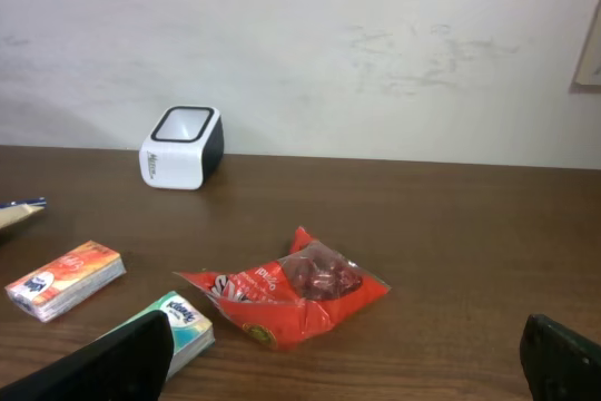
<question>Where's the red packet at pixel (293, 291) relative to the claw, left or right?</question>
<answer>left</answer>
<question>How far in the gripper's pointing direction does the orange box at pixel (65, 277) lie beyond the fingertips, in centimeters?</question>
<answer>18.5</answer>
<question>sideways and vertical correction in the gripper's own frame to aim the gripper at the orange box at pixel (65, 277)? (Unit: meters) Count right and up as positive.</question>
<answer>[-0.249, -0.123]</answer>
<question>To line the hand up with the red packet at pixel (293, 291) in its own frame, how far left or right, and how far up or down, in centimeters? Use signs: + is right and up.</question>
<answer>[-4.5, -12.7]</answer>
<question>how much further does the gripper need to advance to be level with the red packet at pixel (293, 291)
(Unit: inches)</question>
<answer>6.8</answer>
